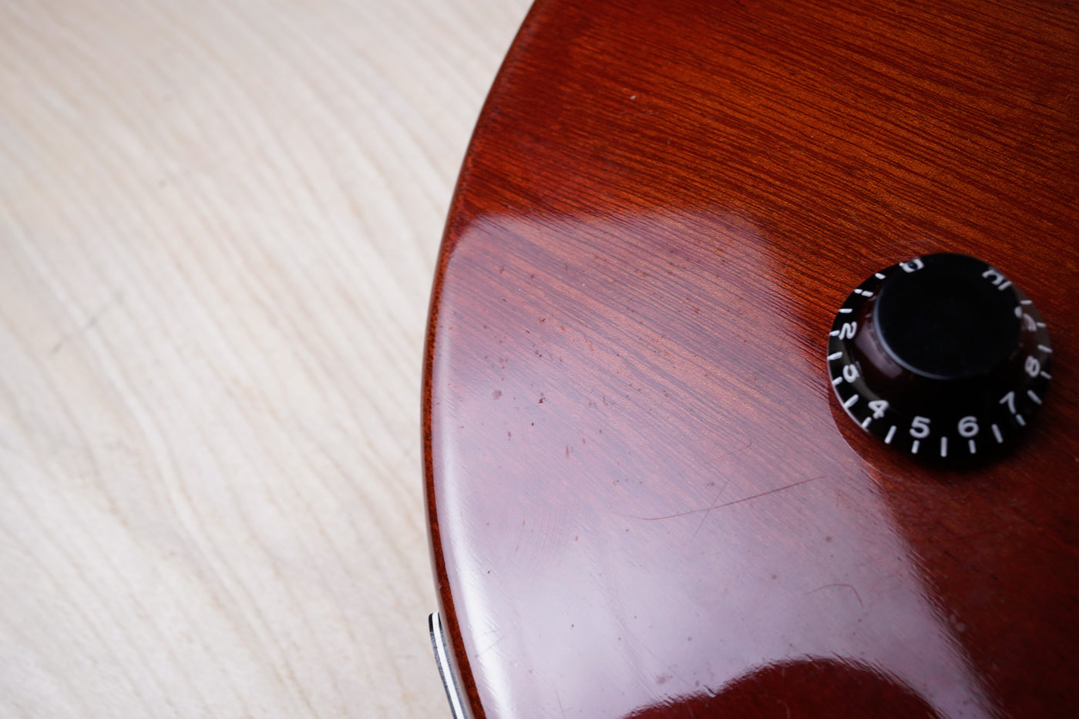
Operator: How wide do my fingers need to spread to hold the knob numbered dial @ (940, 357)? Give it in cm. Answer in JSON.
Robot: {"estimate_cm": 2.6}
Operator: camera to the knob numbered dial @ (940, 357) distance pls
Give it in cm. Answer in JSON.
Robot: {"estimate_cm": 12.6}
